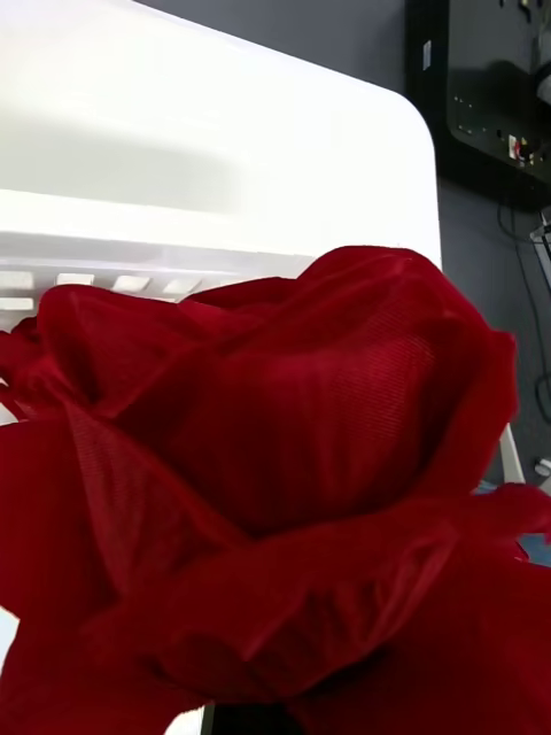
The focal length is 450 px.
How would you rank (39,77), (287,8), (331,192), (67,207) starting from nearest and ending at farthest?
(67,207)
(39,77)
(331,192)
(287,8)

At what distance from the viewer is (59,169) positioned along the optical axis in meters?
0.27

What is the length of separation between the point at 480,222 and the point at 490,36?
560 millimetres

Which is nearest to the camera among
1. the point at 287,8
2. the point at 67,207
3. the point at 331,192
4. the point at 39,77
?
the point at 67,207

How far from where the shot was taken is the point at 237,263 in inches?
7.98

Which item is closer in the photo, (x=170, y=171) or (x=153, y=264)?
(x=153, y=264)

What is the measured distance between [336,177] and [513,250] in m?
1.39

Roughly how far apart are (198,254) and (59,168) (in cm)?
14.4

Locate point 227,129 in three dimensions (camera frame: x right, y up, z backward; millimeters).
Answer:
(-30, 173, -323)

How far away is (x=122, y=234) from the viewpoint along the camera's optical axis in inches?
6.68

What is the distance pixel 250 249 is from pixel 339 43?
1.52 m

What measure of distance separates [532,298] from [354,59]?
97.8 cm

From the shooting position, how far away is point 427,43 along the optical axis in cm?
137.9

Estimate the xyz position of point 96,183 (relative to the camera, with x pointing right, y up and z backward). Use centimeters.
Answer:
(-10.7, 11.6, -27.9)

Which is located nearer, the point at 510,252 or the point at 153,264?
the point at 153,264

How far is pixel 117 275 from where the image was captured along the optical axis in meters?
0.20

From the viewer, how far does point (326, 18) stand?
1347 millimetres

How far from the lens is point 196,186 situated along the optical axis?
310mm

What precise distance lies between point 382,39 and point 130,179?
5.135ft

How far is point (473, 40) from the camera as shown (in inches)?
52.71

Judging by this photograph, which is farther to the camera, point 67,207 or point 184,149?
point 184,149

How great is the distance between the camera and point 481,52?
1.35 metres

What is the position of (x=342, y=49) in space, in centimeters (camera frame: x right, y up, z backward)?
(22.4, 98.0, -137.0)
